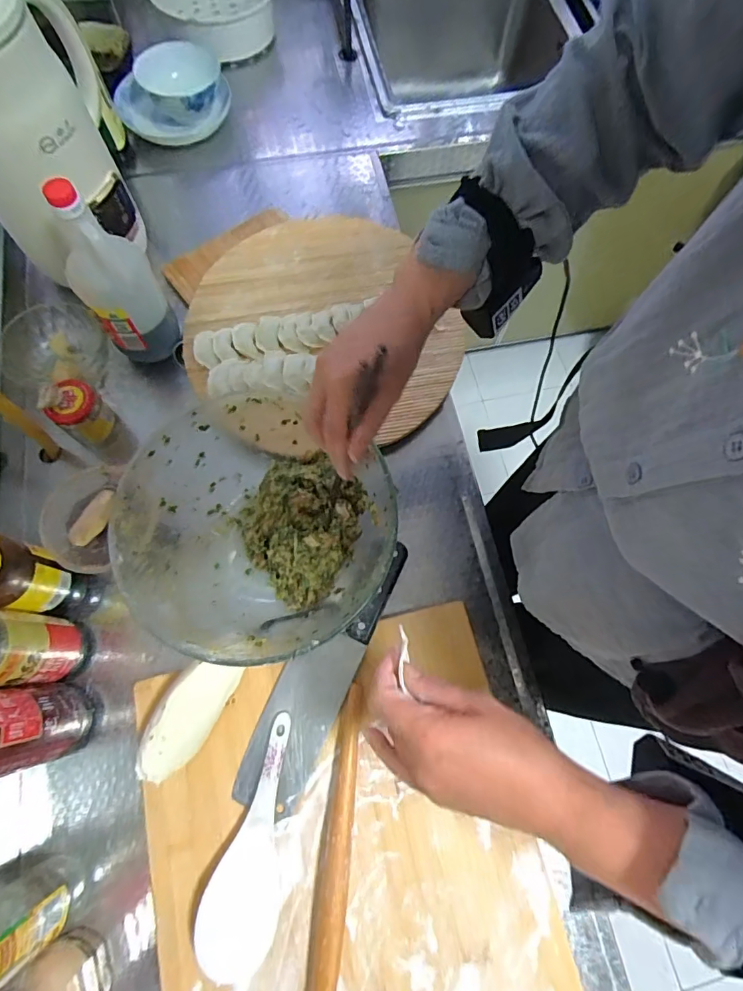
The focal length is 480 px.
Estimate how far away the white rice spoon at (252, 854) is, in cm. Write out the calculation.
Edge pixels: (290, 716), (204, 975)
True size across the line of sight ≈ 25.0 cm
Size in the image = √((290 - 204)² + (975 - 716)²) = 273 px
Distance = focal length · true size / size in the image = 480 · 25.0 / 273 = 44.0 cm
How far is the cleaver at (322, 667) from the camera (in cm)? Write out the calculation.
Edge pixels: (398, 542), (277, 817)
True size across the line of sight ≈ 30.8 cm
Size in the image = √((398 - 277)² + (817 - 542)²) = 300 px
Distance = focal length · true size / size in the image = 480 · 30.8 / 300 = 49.3 cm
